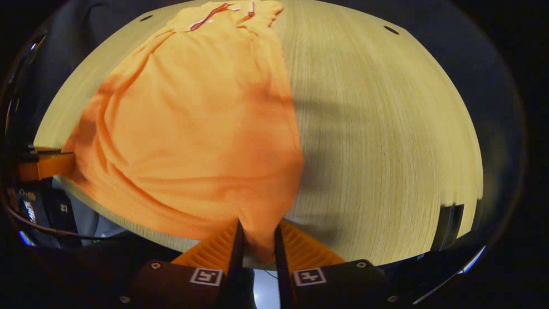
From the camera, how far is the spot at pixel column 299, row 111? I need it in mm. 169 mm
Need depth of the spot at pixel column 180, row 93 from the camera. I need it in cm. 16.3 cm
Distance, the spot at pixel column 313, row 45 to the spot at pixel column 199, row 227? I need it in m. 0.297 m
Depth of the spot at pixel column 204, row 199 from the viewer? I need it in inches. 5.2 in
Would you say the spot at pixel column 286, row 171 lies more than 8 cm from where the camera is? yes
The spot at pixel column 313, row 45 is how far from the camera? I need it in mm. 221 mm
